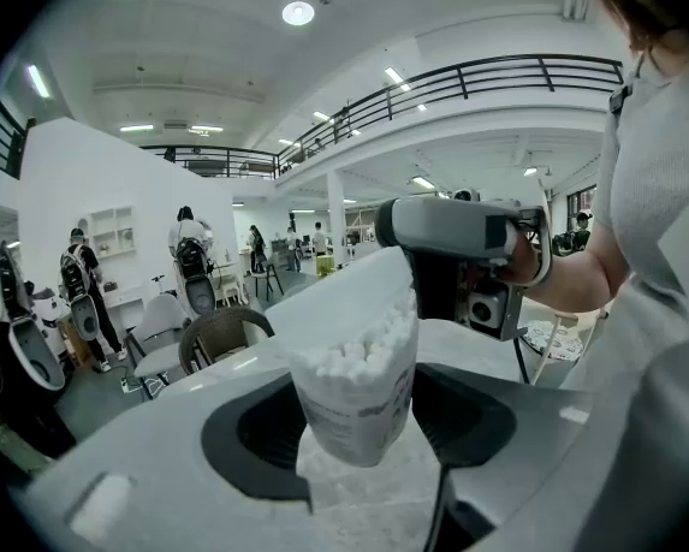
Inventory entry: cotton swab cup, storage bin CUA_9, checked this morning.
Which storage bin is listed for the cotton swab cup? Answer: Bin CUA_9
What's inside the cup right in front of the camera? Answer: A bunch of white cotton swabs
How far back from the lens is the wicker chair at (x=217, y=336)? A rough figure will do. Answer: The distance between the lens and the wicker chair at (x=217, y=336) is 1.0 m.
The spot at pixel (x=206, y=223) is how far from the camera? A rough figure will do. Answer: The spot at pixel (x=206, y=223) sits 2.6 m from the camera.
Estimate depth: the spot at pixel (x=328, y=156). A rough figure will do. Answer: The spot at pixel (x=328, y=156) sits 3.3 m from the camera.
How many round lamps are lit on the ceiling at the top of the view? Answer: There is one round ceiling lamp.
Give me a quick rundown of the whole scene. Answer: It's a bright, white two-level workspace with black railings along the upper floor. A gripper is at a cup of white-tipped sticks in the foreground, with a person's arm holding a handheld device on the right. Several people wearing backpack-like gear stand along the left side, near chairs and wall shelves.
